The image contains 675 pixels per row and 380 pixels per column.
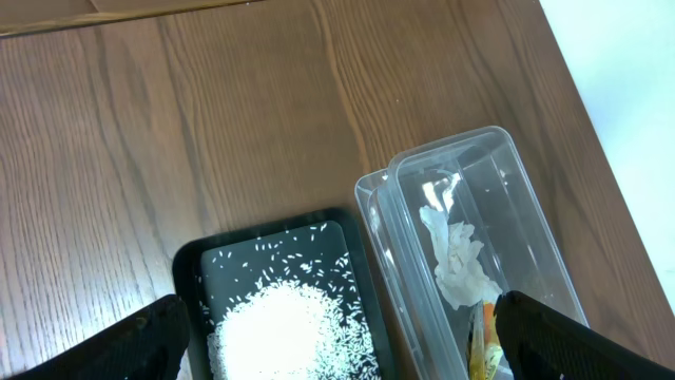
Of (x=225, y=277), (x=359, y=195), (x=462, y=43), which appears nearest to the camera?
(x=225, y=277)

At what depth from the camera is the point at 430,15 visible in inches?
19.21

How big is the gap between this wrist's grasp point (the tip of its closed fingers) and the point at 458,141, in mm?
285

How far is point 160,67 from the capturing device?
1.325ft

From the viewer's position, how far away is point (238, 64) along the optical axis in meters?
0.422

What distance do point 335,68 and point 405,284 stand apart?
283 mm

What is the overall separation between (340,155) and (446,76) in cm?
19.3

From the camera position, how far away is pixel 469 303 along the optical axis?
380 millimetres

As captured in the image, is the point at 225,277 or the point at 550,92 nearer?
the point at 225,277

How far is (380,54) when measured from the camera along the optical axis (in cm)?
46.0

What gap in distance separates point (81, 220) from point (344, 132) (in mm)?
305

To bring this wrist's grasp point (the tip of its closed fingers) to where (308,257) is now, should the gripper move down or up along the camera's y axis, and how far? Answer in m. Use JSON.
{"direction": "down", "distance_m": 0.041}

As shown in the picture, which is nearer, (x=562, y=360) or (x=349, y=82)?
(x=562, y=360)

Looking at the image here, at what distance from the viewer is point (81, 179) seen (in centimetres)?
36.6

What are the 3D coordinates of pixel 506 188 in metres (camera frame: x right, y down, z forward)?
(0.178, -0.003, 0.365)

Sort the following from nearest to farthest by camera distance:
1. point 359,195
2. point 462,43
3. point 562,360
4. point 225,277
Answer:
point 562,360 → point 225,277 → point 359,195 → point 462,43

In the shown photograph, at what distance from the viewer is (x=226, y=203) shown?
38.6cm

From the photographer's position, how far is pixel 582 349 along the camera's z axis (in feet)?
0.209

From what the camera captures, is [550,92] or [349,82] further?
[550,92]

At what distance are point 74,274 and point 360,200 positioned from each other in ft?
1.022

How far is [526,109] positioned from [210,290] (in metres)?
0.477

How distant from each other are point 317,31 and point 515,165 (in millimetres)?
296

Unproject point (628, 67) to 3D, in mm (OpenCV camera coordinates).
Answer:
(376, -161, 442)

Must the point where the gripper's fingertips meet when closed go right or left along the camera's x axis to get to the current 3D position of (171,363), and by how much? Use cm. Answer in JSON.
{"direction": "left", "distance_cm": 4.1}

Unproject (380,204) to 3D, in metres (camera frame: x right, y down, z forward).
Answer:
(0.048, 0.016, 0.407)

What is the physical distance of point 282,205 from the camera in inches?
15.61

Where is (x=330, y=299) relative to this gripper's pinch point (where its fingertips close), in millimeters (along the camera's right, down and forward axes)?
(-9, 87, 287)
